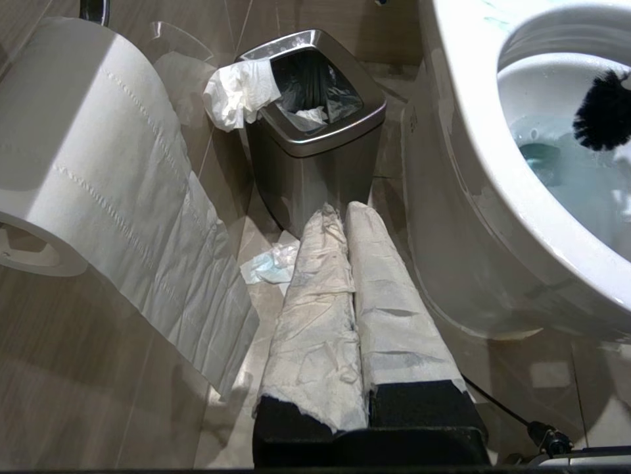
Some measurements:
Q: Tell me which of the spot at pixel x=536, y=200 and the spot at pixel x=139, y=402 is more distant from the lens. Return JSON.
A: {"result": "spot at pixel x=139, y=402"}
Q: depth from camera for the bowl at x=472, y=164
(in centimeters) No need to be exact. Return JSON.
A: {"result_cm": 43}
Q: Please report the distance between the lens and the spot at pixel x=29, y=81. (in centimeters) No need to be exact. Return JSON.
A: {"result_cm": 17}
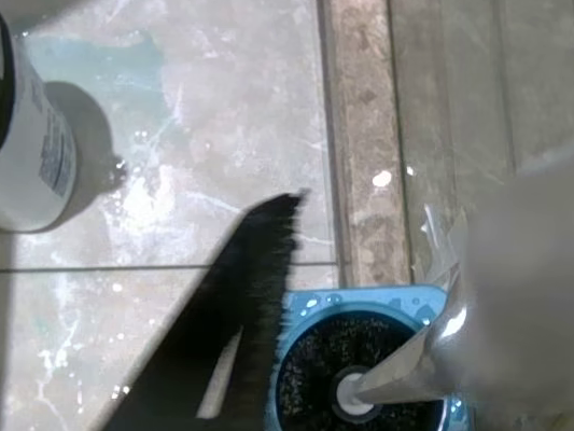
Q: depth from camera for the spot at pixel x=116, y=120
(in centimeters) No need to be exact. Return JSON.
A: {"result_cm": 52}
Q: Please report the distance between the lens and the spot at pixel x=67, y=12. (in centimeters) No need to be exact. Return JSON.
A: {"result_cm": 54}
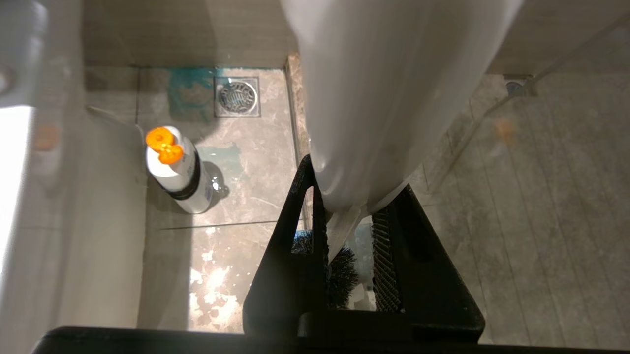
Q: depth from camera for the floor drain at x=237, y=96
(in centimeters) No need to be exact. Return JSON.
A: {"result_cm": 72}
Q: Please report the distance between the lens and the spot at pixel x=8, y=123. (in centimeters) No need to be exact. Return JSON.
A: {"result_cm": 22}
